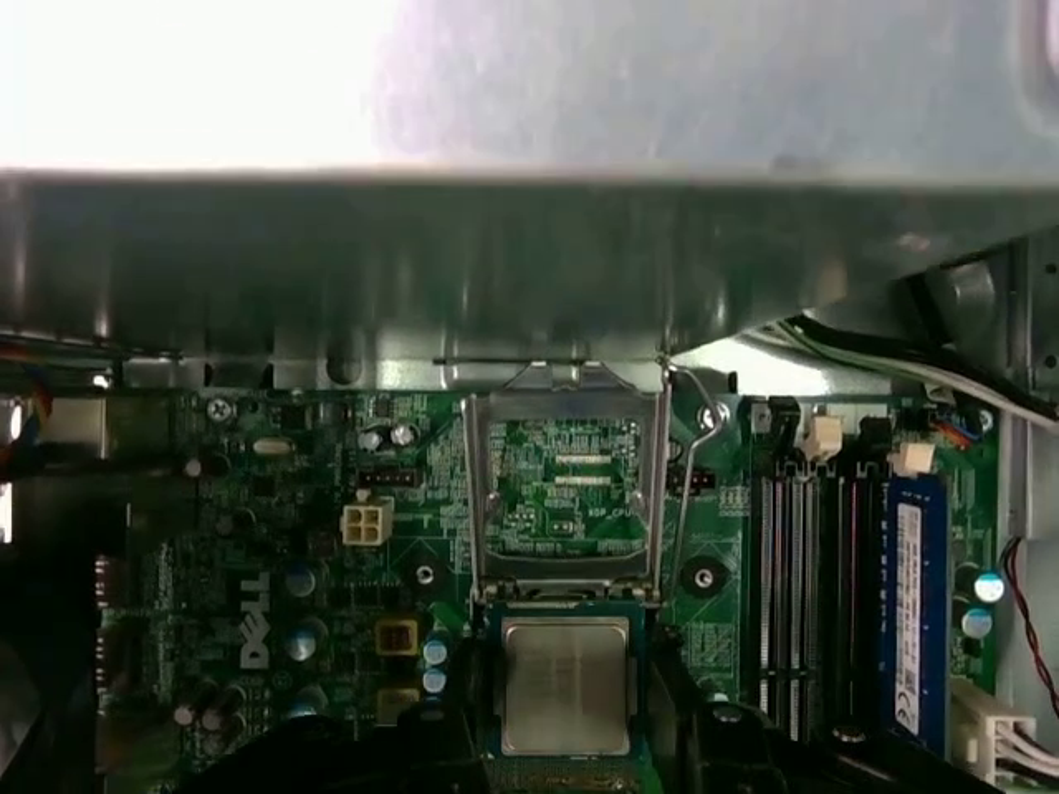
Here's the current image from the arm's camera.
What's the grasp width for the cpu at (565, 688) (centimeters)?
About 2.9cm

